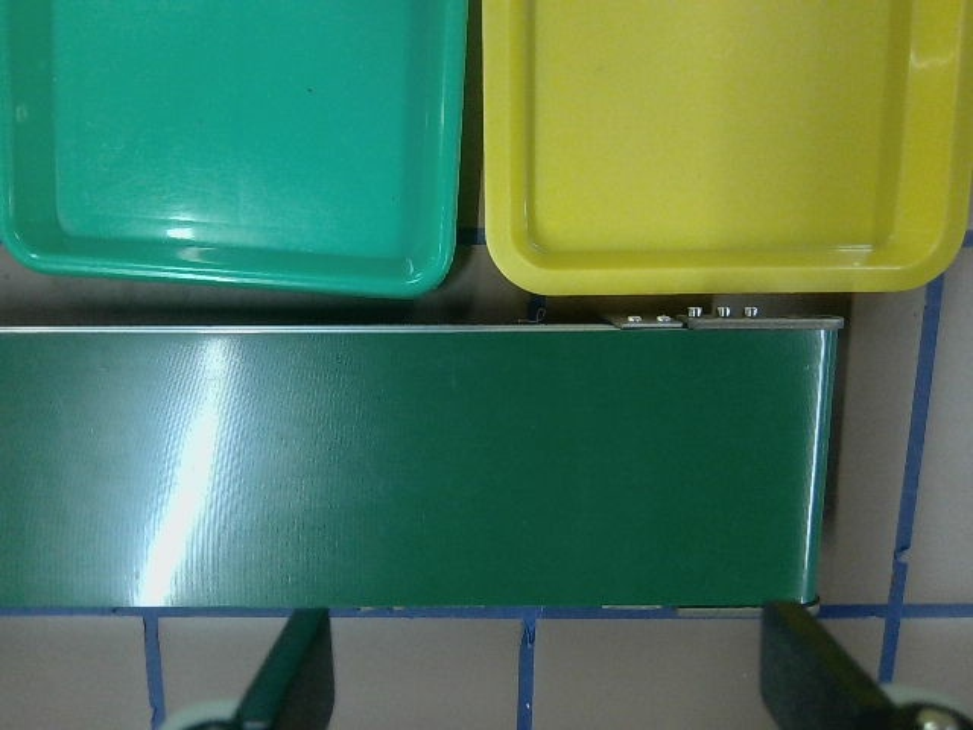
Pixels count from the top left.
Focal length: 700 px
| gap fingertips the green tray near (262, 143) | 0.335 meters |
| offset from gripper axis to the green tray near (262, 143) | left: 0.143 meters, up: 0.162 meters |
